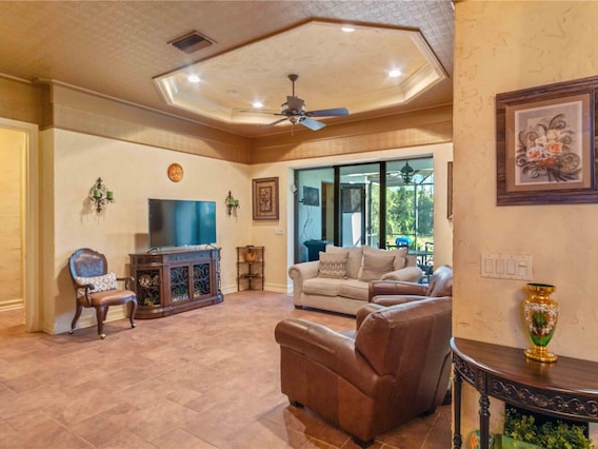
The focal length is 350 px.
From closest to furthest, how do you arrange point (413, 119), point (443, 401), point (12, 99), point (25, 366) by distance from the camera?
point (443, 401) < point (25, 366) < point (12, 99) < point (413, 119)

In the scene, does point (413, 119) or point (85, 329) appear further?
point (413, 119)

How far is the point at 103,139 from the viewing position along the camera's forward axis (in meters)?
4.82

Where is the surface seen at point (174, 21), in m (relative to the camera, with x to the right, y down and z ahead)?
(-1.06, -1.72, 2.99)

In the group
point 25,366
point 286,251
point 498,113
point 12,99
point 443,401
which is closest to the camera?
point 498,113

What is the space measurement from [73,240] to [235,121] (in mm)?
3132

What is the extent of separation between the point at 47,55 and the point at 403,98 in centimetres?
435

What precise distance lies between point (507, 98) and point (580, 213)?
1.98 feet

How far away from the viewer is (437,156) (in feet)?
17.2

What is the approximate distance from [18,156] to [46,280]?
239 centimetres

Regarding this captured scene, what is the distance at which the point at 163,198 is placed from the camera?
5530 millimetres

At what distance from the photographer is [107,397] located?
9.00 feet

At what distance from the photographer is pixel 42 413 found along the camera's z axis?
2.52m

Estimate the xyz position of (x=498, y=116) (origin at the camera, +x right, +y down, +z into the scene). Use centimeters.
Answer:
(95, -51, 166)

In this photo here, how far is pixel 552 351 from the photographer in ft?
5.03

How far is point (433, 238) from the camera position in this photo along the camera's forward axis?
5.42m

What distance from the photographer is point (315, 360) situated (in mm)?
2314

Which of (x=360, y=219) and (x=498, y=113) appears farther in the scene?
(x=360, y=219)

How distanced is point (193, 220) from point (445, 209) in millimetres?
3872

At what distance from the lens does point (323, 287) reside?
5.17 m

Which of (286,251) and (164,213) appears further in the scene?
(286,251)

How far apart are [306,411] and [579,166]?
2228 mm

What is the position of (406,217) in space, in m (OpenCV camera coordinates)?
(1.81, -0.11, 5.90)
